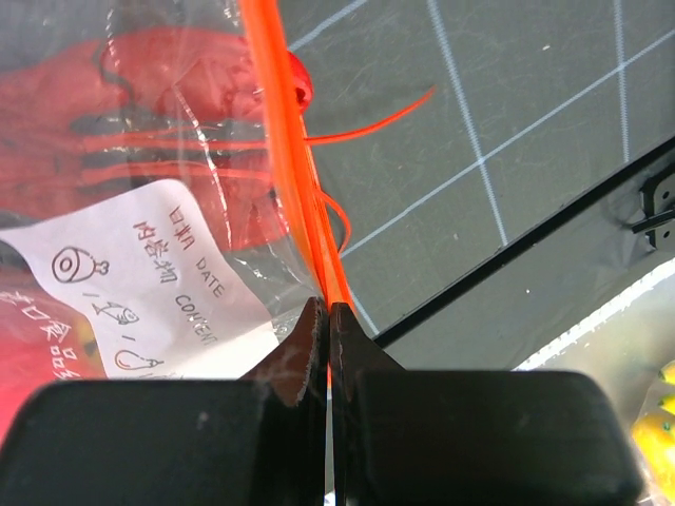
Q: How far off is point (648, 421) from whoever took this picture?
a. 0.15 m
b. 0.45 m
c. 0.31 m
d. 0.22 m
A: b. 0.45 m
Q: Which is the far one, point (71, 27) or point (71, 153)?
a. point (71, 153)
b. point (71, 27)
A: a. point (71, 153)
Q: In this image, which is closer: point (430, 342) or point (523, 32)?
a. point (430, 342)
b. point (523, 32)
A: b. point (523, 32)
